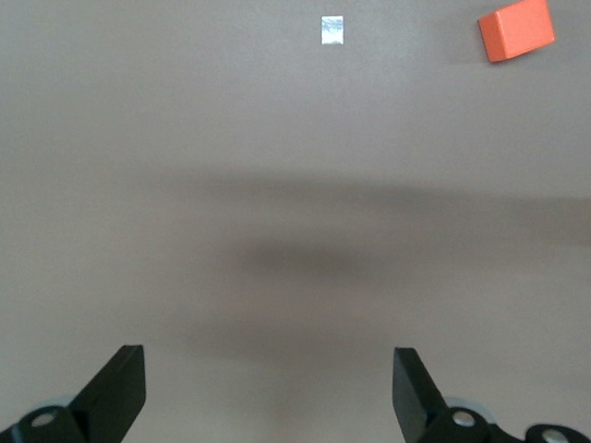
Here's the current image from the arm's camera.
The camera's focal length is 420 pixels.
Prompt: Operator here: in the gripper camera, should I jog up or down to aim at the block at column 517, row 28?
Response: up

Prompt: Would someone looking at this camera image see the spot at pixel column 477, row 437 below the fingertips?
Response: yes

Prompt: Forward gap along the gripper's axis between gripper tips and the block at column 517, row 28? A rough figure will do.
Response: 11 inches

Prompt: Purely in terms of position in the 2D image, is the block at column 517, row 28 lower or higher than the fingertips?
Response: higher

